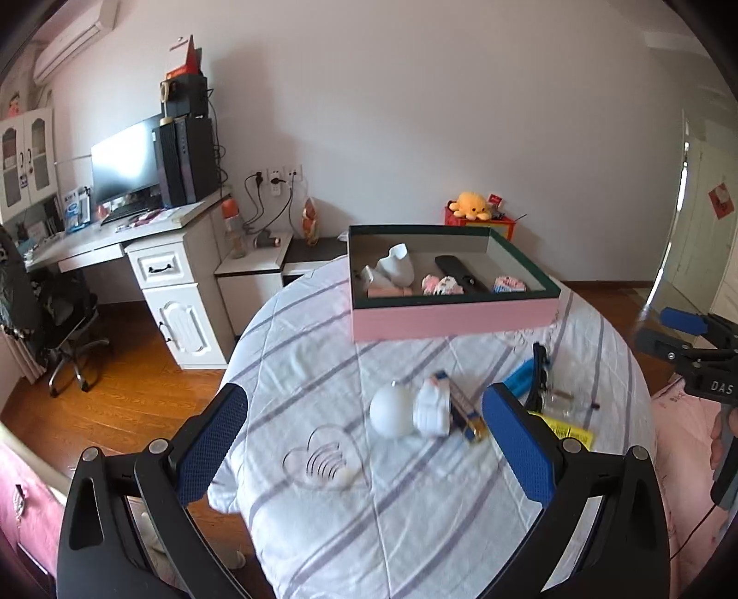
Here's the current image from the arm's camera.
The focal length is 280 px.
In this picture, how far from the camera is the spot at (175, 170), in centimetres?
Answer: Approximately 86 cm
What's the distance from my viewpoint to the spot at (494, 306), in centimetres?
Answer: Approximately 32 cm
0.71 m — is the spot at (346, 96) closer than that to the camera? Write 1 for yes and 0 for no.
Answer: 0
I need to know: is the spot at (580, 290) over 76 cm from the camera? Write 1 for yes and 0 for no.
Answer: 1
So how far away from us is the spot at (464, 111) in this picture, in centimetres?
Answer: Approximately 113 cm
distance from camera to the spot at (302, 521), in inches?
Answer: Approximately 6 in
